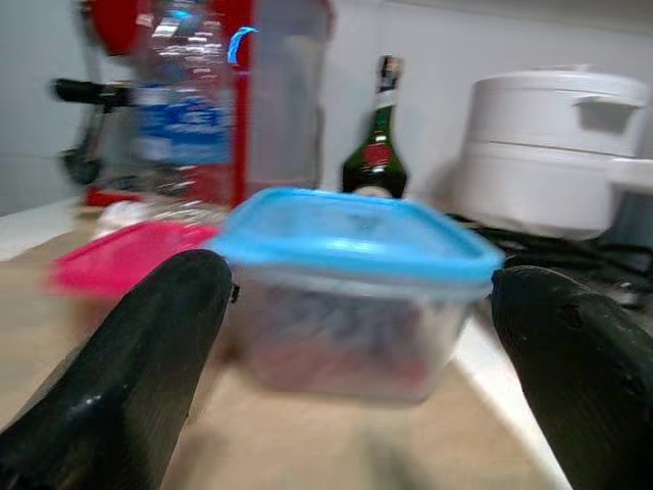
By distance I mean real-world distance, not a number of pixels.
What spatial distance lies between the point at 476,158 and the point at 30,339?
45.1cm

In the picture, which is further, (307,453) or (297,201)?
(297,201)

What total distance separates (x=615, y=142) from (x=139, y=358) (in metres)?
0.497

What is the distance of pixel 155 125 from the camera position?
0.254 m

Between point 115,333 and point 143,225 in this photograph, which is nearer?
point 115,333

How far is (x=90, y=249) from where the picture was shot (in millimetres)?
185

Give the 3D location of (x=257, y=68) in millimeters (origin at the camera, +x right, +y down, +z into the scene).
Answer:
(-70, -174, 420)

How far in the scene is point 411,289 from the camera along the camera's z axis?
0.545 feet

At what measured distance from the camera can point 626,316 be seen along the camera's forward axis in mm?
68

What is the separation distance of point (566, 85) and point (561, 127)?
4.0cm

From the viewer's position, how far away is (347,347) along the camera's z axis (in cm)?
18.3

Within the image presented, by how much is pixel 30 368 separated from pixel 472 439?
203mm

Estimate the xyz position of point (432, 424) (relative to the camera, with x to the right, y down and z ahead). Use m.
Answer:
(0.047, 0.082, 0.181)

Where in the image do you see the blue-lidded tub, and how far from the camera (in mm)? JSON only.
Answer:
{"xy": [352, 291], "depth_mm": 167}

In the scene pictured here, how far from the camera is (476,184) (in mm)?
481

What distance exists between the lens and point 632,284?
13.54 inches

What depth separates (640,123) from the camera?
0.420 m

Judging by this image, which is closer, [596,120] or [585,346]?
[585,346]
